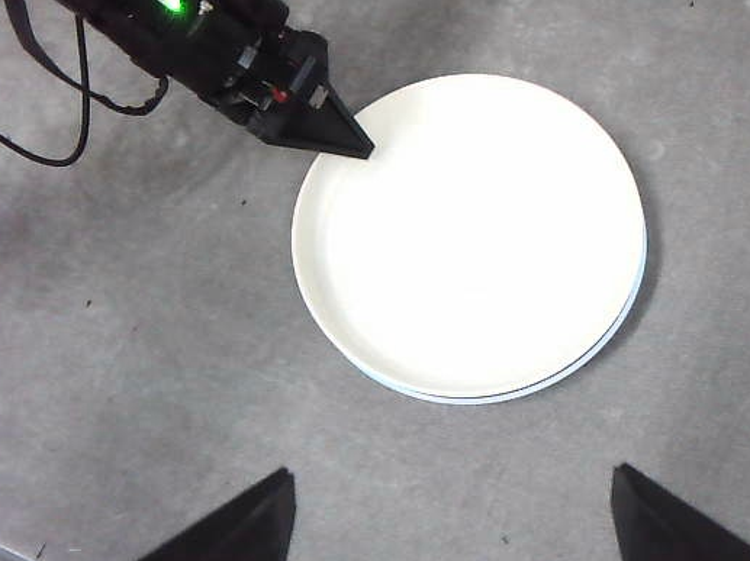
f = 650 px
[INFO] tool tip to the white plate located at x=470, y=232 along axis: 12 in
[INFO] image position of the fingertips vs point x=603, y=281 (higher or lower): Lower
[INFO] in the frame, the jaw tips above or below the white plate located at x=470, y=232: Below
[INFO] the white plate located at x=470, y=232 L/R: Right
